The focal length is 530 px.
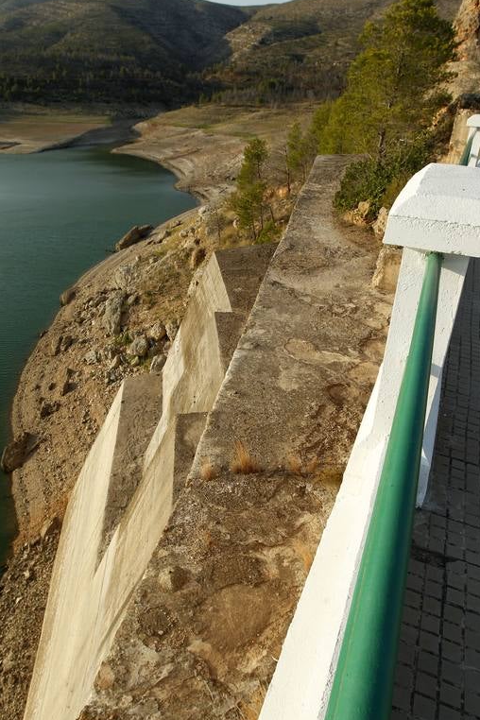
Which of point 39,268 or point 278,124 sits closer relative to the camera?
point 39,268

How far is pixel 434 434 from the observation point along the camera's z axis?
3.19m

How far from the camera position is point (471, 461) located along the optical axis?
138 inches

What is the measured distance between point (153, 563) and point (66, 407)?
38.2 feet

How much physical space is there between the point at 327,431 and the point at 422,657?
5.57 feet

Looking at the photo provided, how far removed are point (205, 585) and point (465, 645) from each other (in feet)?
4.17

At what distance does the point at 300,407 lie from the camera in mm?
4083

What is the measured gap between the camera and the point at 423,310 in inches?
82.1

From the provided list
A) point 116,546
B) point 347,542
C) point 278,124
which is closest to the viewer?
point 347,542

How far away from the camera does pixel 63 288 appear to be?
21.9 m

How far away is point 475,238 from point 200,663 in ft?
7.52

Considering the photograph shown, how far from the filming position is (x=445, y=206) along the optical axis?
2.21m

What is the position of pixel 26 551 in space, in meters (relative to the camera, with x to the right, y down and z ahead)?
(-4.16, 3.73, 10.32)

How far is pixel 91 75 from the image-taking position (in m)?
77.0

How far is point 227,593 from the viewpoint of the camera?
277 centimetres

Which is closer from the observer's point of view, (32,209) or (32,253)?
(32,253)

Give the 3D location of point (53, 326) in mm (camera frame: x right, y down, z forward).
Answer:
(-6538, -1180, 18418)

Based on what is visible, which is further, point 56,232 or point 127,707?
point 56,232

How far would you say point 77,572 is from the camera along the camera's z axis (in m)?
7.47

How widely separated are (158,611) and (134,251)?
22.9 meters

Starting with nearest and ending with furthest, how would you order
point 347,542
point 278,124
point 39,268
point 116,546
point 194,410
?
1. point 347,542
2. point 116,546
3. point 194,410
4. point 39,268
5. point 278,124

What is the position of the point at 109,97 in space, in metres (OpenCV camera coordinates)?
(-18.29, -36.67, 73.06)

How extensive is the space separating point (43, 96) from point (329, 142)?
6381 centimetres
